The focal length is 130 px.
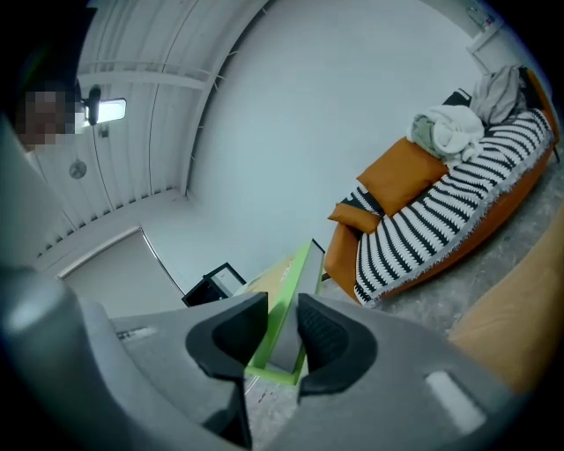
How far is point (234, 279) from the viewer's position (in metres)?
1.488

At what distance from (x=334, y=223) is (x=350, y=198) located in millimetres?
300

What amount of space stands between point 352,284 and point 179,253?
7.309 ft

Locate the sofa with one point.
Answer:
(441, 229)

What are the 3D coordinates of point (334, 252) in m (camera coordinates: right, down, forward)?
(0.289, 0.149, 0.732)

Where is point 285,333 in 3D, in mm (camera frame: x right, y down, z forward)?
(1, 83, 87)

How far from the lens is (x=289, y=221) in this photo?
1462 millimetres

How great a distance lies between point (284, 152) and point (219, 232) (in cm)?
176.1

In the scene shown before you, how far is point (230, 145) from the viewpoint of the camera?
1420 mm

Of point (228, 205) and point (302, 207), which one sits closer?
point (302, 207)

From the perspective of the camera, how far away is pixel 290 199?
134.6cm

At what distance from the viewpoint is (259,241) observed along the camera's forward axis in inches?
71.77

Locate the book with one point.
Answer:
(290, 273)

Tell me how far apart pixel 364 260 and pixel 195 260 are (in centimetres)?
214.2

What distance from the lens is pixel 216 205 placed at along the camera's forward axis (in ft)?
6.489

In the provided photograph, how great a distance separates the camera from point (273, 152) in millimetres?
1222

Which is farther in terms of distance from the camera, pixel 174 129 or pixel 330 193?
pixel 174 129

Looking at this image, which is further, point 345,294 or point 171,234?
point 171,234

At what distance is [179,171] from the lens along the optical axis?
1.939m
